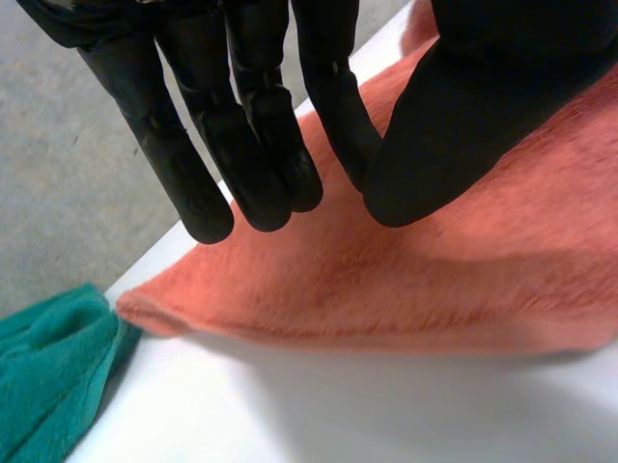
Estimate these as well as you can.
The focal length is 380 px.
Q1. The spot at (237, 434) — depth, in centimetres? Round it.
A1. 14 cm

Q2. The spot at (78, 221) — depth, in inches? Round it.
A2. 18 in

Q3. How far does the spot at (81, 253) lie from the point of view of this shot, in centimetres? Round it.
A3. 46 cm

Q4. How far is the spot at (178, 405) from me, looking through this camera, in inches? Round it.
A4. 7 in

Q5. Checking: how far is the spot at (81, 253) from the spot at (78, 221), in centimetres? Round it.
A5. 4 cm

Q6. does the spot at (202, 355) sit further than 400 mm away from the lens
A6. No

